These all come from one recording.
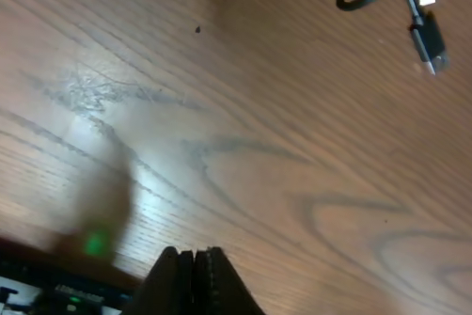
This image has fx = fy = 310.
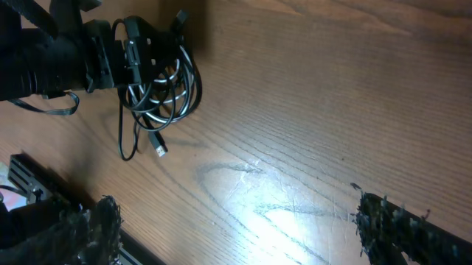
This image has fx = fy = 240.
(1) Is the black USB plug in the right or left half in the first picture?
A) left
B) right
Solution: B)
